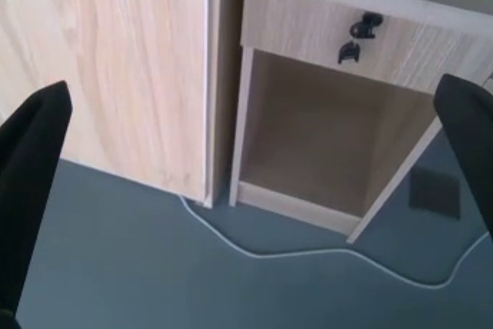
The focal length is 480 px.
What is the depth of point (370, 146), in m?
1.04
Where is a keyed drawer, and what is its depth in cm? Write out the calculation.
Location: (297, 26)
Opposite edges: (245, 14), (489, 73)
Size in the image = sqrt((489 - 245)**2 + (73 - 14)**2) = 251 px
Actual size ~ 28.8 cm
Distance from the camera = focal length * actual size / size in the image = 480 * 28.8 / 251 = 55.1 cm
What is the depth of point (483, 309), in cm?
101.2
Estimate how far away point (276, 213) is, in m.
1.10
